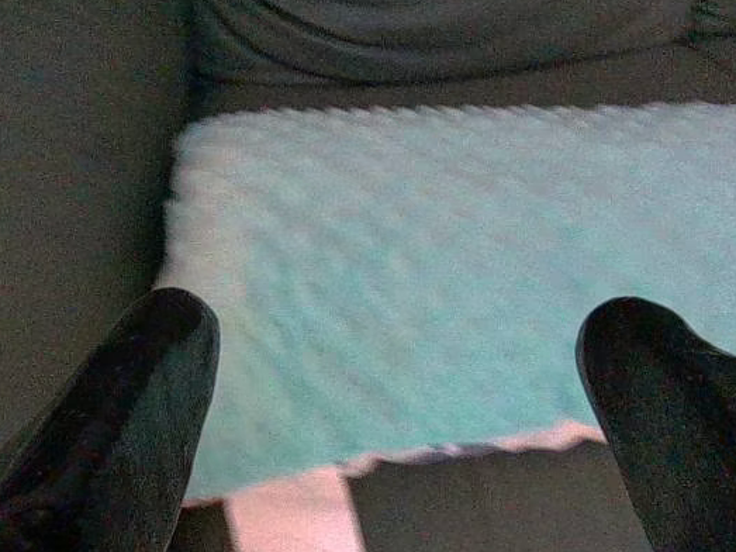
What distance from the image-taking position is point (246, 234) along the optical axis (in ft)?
0.78

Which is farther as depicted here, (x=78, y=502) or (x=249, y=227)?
(x=249, y=227)

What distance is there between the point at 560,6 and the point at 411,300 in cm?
38.6

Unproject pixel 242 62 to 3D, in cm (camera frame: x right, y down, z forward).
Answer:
(-10.5, -17.8, 47.6)

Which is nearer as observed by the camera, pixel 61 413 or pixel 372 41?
pixel 61 413

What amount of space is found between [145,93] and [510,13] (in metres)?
0.31

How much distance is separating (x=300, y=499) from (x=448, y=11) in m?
0.40

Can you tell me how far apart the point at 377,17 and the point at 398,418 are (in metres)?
0.35

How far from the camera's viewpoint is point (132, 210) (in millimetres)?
300

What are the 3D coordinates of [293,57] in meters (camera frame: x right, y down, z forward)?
(-0.062, -0.180, 0.470)

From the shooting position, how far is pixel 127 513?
0.07 m

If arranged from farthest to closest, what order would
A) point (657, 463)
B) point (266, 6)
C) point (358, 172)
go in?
point (266, 6) > point (358, 172) > point (657, 463)

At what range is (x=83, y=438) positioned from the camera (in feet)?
0.20

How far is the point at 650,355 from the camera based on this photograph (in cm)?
8.2

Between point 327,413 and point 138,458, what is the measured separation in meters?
0.16

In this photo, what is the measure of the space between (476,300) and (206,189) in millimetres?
132

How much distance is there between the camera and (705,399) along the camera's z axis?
0.07 meters

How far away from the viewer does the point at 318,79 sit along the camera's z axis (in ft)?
1.57

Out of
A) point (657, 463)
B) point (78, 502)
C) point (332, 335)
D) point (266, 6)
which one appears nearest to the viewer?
point (78, 502)

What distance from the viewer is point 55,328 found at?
0.23 m

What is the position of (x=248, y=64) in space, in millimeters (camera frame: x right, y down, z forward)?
(-100, -176, 476)

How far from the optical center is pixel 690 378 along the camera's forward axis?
7.4 cm
